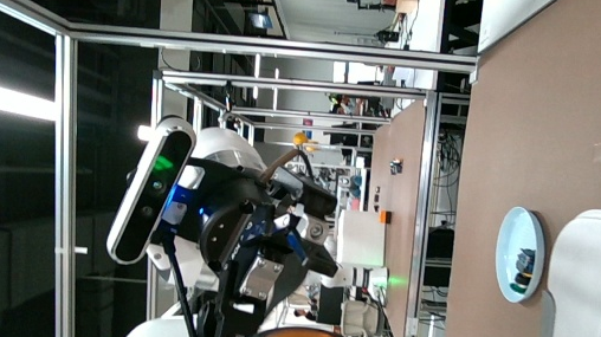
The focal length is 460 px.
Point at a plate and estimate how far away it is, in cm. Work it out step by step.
Location: (521, 233)
Edge pixels: (520, 207), (520, 300)
Apparent span = 300 - 207 = 93 px
True span ≈ 17.8 cm
Depth = focal length · true span / apparent span = 460 · 17.8 / 93 = 88.0 cm
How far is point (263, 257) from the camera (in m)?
0.33
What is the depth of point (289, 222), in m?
0.33
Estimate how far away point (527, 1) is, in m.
0.99
